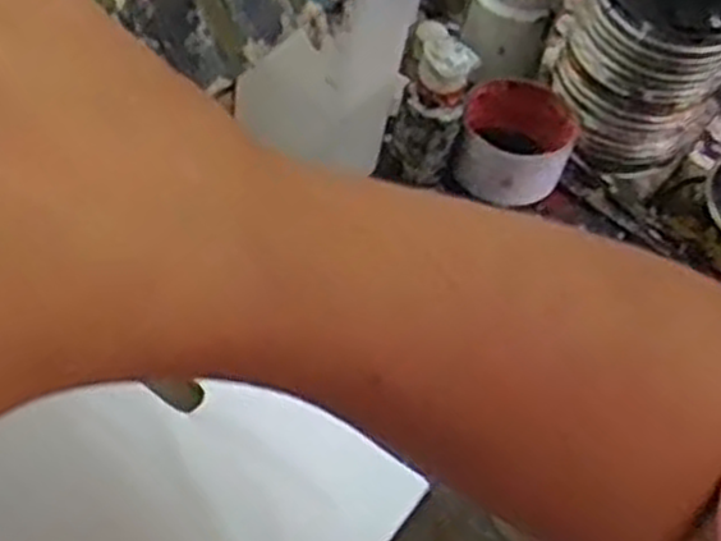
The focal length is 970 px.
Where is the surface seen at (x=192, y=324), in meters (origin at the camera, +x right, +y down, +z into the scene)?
(-0.030, 0.009, 0.167)

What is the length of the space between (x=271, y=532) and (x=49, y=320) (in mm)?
409

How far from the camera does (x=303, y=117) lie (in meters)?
0.621

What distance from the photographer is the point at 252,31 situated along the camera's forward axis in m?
0.231

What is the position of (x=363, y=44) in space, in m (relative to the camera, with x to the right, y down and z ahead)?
(-0.002, -0.132, 0.576)

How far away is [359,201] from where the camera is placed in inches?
7.71

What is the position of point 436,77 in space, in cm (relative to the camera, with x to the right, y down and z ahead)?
(4.4, -12.4, 63.8)

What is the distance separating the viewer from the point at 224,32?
8.89 inches

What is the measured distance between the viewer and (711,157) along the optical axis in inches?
31.31

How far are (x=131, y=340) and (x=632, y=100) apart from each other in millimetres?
586

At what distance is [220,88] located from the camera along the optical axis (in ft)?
0.743

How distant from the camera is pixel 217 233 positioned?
0.169m

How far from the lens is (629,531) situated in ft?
0.961

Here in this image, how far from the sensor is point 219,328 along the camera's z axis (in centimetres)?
17.1
